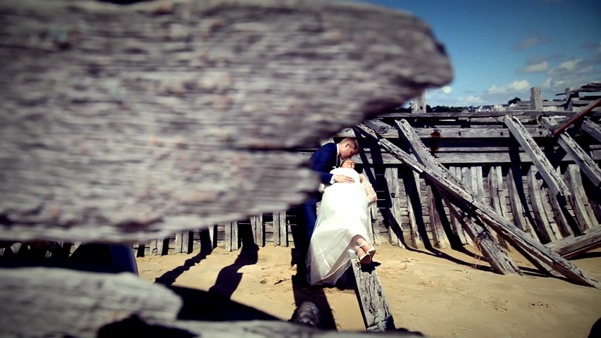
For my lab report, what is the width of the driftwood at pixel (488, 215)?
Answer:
16 centimetres
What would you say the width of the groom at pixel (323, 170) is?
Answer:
53 centimetres
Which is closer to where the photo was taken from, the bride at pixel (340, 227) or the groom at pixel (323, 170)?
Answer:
The bride
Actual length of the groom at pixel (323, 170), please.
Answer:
169 centimetres
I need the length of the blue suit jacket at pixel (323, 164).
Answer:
72 centimetres
